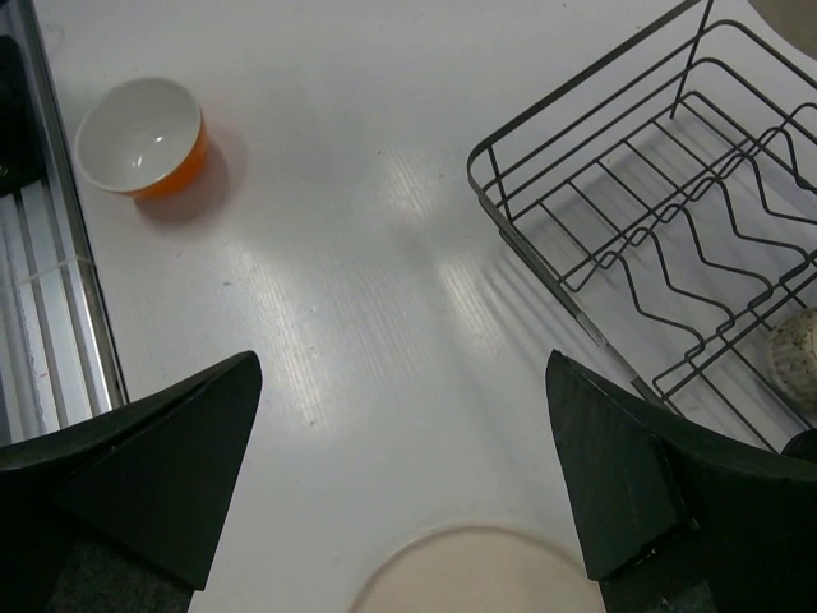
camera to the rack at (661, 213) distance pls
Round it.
Looks like 16 inches.
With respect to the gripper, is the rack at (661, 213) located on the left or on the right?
For the rack at (661, 213), it's right.
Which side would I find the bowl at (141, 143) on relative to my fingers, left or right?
Left for the bowl at (141, 143).
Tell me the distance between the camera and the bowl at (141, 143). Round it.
Its depth is about 18 inches.
